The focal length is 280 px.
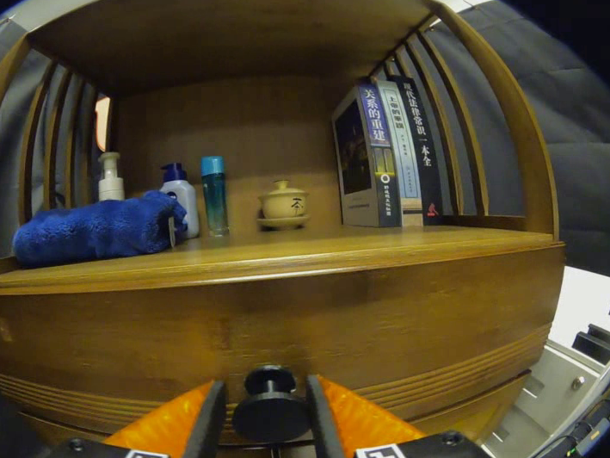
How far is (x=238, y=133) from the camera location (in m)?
0.513

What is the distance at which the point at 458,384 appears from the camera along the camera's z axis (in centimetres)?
16.5

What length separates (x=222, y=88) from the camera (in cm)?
50.6

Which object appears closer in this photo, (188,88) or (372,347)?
(372,347)

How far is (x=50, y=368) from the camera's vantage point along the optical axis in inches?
4.45

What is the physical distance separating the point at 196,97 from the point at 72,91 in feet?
0.881

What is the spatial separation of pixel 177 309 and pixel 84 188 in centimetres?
40.6

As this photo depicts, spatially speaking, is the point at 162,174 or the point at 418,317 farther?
the point at 162,174

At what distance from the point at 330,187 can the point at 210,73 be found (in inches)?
14.99

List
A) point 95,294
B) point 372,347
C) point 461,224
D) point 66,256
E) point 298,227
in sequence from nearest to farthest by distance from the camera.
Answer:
point 95,294, point 372,347, point 66,256, point 461,224, point 298,227

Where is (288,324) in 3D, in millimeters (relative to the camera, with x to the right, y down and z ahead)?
(-8, 60, 144)

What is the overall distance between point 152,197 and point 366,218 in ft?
0.923

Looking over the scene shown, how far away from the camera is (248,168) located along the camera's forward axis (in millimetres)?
516

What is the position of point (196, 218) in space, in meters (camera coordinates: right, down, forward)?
(-0.182, -0.024, 0.446)

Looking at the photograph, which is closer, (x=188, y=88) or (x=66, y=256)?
(x=66, y=256)

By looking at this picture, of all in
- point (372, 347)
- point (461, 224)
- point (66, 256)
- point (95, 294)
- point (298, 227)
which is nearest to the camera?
point (95, 294)

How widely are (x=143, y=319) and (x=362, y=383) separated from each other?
147mm

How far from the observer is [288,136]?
0.529m

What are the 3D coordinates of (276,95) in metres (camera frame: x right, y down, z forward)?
(-0.048, -0.330, 0.525)

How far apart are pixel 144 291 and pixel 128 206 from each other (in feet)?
0.467

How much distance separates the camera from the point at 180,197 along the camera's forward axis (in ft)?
1.398

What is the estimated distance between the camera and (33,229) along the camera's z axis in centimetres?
17.3

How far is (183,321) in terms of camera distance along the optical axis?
0.438 ft
